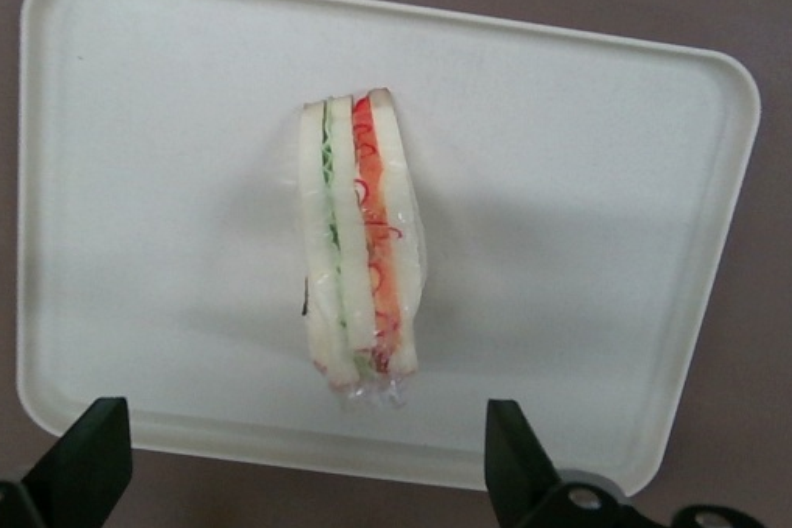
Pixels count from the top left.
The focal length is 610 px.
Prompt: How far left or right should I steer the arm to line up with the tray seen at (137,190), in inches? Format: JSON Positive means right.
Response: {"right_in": -4.2}

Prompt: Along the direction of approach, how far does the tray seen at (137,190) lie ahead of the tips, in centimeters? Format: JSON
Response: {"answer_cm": 17.3}

